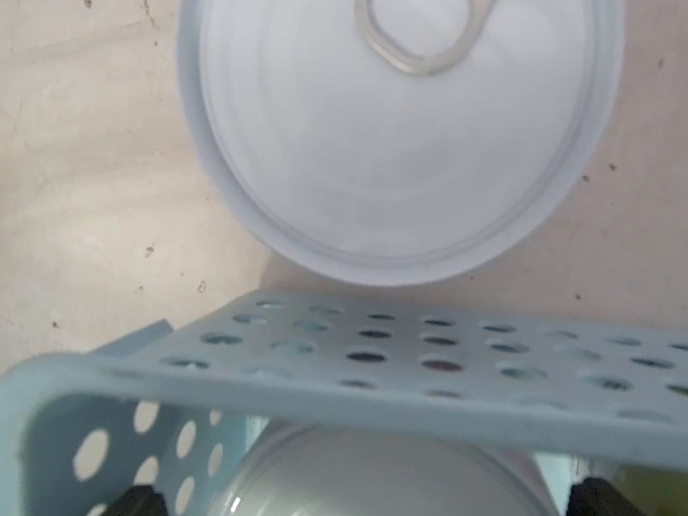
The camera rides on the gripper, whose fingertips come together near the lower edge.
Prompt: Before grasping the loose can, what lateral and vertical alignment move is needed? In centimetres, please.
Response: right 0.6, up 7.9

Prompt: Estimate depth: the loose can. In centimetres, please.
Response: 8.0

